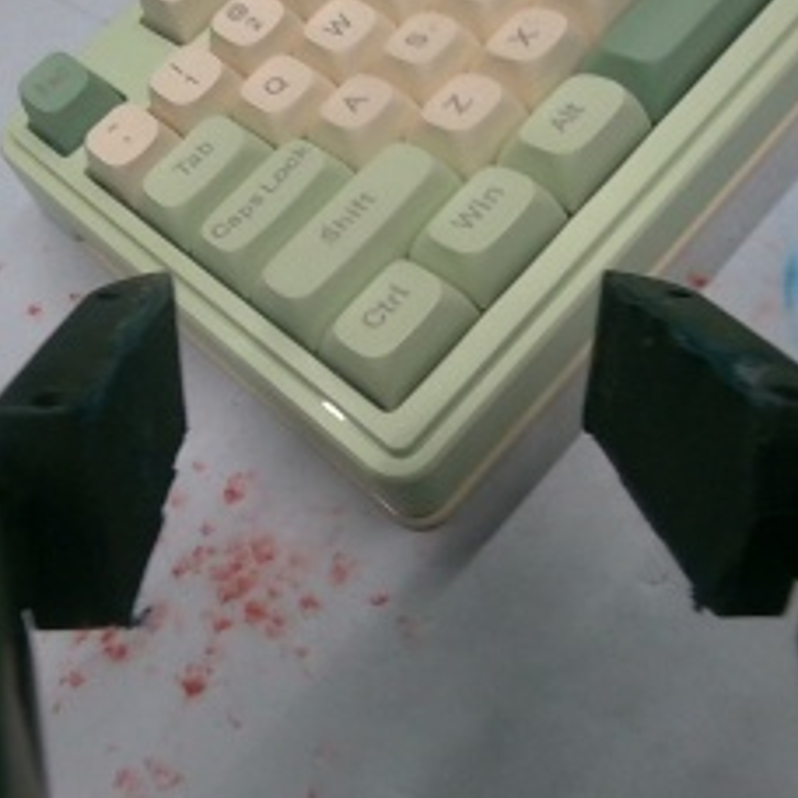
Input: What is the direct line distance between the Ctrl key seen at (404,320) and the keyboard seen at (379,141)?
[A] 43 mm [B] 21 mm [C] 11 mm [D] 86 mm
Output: [A]
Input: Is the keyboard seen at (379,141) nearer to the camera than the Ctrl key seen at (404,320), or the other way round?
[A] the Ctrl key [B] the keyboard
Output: [A]
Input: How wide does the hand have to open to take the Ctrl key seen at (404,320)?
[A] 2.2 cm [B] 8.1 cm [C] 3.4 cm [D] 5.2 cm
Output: [A]
